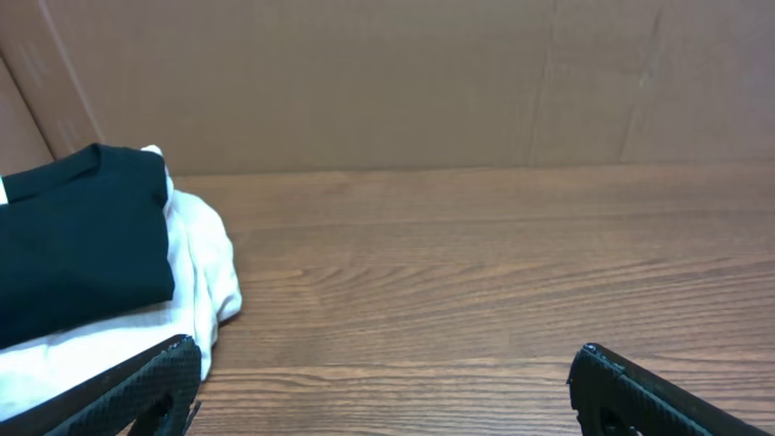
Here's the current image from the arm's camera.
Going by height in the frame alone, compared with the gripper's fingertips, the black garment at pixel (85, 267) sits higher.
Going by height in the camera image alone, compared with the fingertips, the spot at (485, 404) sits lower.
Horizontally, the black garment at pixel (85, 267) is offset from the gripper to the left.
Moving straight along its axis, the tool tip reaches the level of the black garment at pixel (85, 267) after 5 inches.
